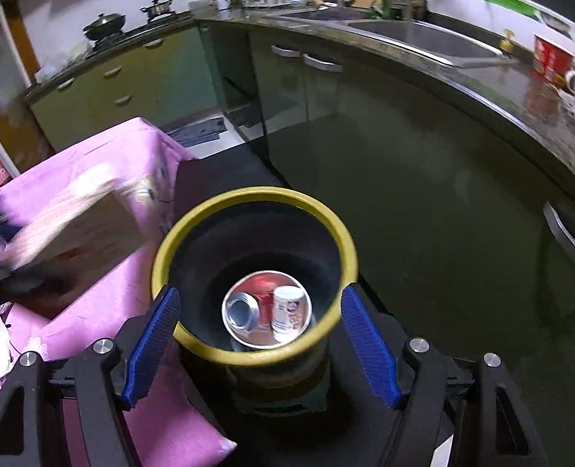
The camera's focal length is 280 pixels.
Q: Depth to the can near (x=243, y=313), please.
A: 39.9 centimetres
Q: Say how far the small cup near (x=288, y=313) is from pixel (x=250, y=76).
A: 99.1 centimetres
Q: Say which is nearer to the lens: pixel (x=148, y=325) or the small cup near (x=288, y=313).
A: pixel (x=148, y=325)
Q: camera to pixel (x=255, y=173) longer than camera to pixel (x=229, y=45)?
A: yes
